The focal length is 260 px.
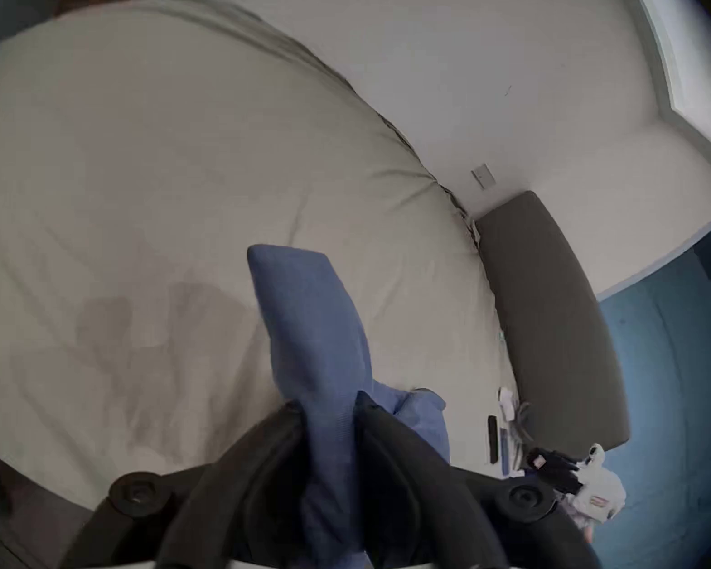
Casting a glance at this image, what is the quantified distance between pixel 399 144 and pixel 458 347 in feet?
3.183

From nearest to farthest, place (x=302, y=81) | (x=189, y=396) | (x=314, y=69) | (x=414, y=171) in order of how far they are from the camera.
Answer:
(x=189, y=396) < (x=302, y=81) < (x=314, y=69) < (x=414, y=171)

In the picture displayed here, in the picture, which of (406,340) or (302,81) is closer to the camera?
(406,340)

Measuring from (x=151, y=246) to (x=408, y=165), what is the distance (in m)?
1.061

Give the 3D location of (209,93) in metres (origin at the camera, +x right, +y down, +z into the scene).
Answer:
(-0.258, -0.350, 0.331)

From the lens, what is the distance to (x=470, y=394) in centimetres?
59.2

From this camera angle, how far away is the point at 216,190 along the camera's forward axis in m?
0.286

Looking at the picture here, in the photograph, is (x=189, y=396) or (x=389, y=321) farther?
(x=389, y=321)

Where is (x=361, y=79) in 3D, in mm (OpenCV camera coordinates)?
(50, -989, 992)

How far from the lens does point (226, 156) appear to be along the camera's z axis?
315 mm

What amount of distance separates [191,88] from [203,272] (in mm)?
362

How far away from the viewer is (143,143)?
21.9cm

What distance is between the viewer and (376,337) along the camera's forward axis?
40.3 cm

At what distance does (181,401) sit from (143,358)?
5.1 cm

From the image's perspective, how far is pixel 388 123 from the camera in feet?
3.832

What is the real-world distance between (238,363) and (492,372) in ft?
2.778

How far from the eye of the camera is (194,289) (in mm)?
226

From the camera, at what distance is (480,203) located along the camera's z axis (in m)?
1.535

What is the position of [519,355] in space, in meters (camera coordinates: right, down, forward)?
(0.761, 0.325, 1.018)

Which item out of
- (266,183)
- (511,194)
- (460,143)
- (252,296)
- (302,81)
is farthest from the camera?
(511,194)

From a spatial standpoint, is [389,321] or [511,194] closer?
[389,321]

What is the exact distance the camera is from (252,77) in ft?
1.478

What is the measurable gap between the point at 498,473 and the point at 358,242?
81.4cm
